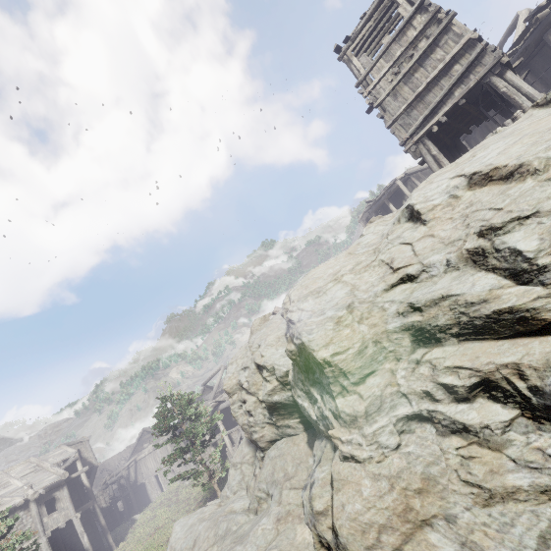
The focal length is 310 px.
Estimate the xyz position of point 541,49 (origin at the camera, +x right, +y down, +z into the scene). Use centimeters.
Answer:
(1293, -1096, 1616)

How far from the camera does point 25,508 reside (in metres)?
21.3

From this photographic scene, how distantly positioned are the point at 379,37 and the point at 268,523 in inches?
773

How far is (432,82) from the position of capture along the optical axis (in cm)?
1206

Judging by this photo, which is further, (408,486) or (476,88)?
(476,88)

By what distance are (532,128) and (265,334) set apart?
8.75 metres

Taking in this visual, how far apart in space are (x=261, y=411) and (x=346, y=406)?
6.56m

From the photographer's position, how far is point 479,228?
15.0ft

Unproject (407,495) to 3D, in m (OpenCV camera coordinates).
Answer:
(1.74, 2.92, 4.14)

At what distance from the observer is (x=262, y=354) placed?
10.2m

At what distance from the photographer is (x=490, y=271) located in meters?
4.48

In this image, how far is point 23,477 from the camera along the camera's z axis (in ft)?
78.6

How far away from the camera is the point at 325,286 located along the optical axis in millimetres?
6456

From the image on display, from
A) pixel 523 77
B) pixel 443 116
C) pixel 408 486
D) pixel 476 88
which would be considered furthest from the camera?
pixel 476 88

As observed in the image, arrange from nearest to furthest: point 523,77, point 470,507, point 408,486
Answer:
point 470,507 < point 408,486 < point 523,77

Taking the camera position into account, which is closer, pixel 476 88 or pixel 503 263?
pixel 503 263

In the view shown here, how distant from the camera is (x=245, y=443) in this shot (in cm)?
1414

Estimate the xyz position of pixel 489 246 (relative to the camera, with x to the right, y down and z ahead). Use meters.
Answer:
(2.93, -0.39, 4.44)

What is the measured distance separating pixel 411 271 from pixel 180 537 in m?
13.7

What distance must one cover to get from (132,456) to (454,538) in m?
50.7

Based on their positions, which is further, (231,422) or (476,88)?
(231,422)

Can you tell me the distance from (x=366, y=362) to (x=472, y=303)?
174 centimetres

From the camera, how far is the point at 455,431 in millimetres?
4289
